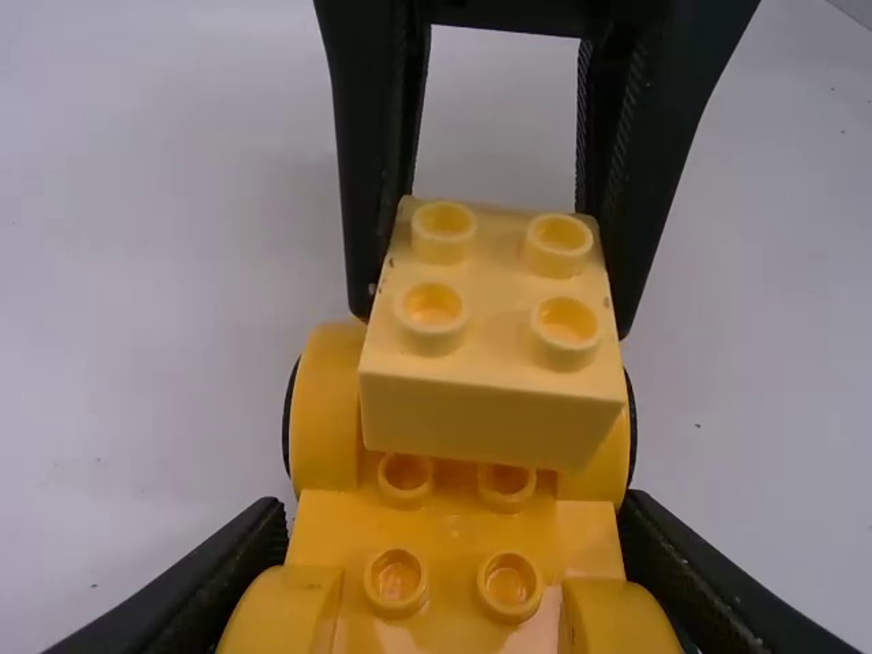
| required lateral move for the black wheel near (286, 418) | Left. |
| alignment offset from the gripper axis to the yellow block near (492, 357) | Right by 0.2 in, up by 1.6 in. |
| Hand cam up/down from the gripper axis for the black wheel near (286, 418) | Up. |
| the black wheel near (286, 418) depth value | 3.6 in. |
